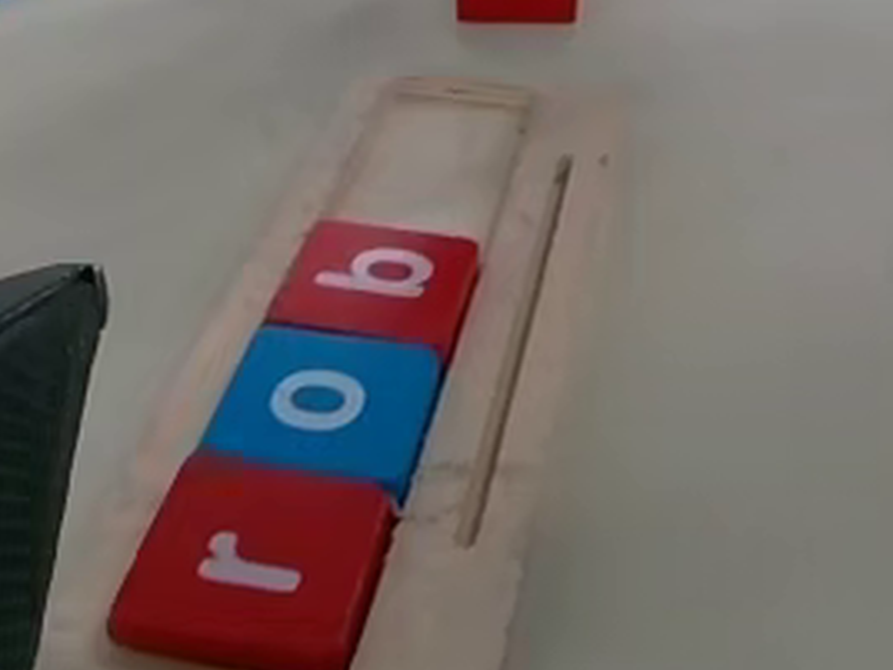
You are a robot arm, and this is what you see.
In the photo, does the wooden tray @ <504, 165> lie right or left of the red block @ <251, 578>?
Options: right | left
right
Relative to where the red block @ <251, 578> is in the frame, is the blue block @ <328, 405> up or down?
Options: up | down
up
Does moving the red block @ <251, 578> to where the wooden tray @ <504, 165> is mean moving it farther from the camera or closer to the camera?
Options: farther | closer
farther
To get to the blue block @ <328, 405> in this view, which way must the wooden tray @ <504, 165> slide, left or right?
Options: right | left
left
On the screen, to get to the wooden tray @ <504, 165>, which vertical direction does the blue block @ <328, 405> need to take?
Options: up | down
up
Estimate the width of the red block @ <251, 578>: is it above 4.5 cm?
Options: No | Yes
No
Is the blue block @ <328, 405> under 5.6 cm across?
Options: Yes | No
Yes
